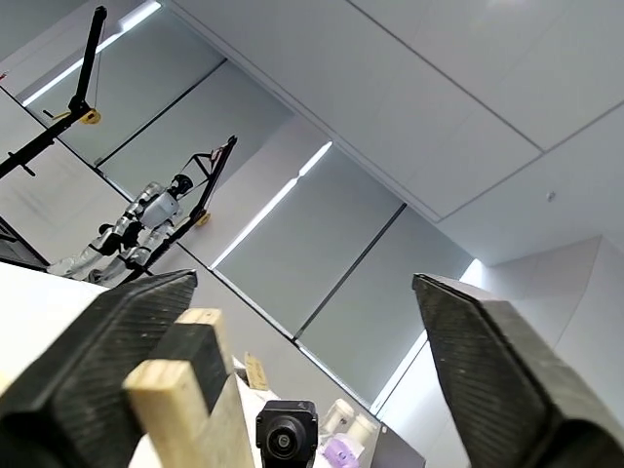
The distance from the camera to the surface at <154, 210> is 182 cm.
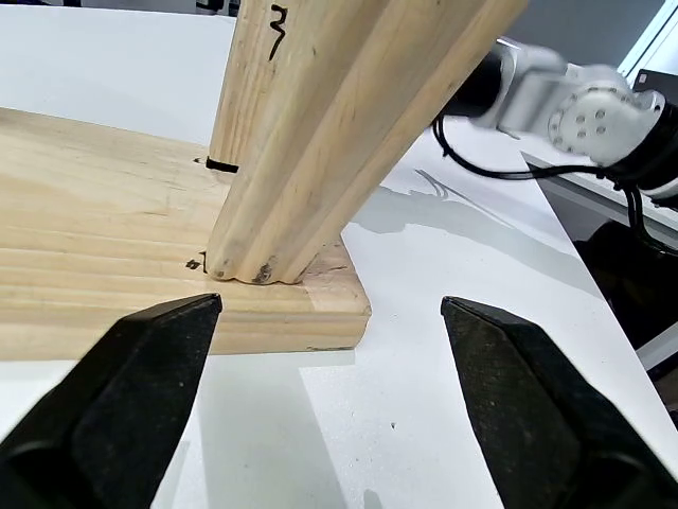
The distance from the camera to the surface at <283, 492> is 11 cm.
